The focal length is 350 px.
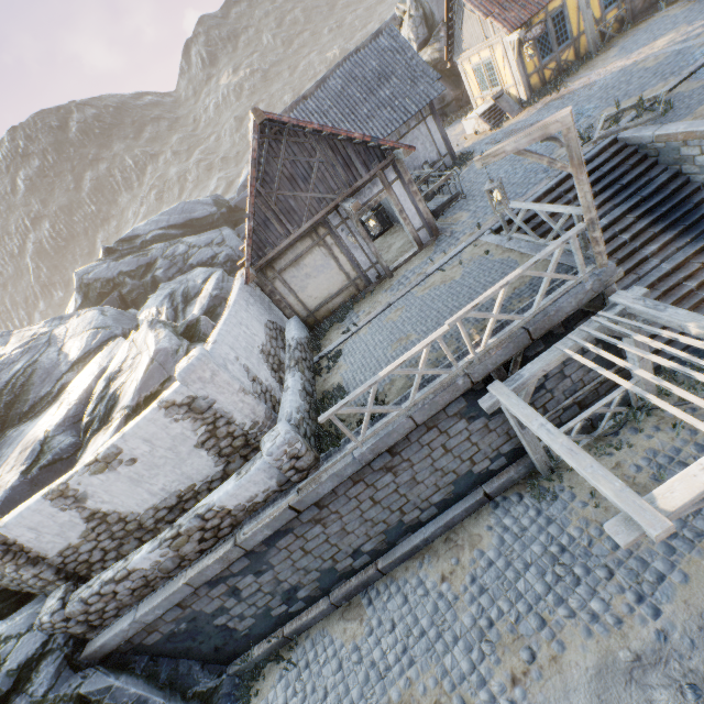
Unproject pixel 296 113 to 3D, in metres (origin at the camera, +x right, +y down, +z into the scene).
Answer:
(-2.39, -10.23, 15.12)

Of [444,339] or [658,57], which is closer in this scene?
[444,339]

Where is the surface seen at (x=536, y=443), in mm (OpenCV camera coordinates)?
(3848, 1918, 7352)

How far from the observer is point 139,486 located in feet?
25.4

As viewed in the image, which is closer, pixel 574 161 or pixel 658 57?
pixel 574 161

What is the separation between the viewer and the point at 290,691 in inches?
314

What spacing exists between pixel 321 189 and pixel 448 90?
59.6ft

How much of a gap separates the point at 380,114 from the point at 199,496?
1533 centimetres

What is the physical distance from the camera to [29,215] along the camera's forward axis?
254ft

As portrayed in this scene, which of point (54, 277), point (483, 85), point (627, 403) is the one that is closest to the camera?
point (627, 403)

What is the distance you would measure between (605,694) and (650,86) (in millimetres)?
15441

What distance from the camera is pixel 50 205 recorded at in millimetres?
77750

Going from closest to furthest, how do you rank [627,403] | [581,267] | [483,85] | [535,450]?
1. [581,267]
2. [535,450]
3. [627,403]
4. [483,85]

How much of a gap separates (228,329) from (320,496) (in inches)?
175

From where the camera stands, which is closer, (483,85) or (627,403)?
(627,403)

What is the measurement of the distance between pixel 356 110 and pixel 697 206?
1215cm

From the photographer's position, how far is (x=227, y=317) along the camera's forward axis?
8.91 metres

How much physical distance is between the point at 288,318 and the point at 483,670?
32.8 ft

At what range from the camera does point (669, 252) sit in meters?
8.73

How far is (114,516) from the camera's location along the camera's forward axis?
7918 mm

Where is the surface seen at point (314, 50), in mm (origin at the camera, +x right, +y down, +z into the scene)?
(-8457, -67285, 78438)

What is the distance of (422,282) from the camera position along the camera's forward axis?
34.7ft

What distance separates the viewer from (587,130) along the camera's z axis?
442 inches
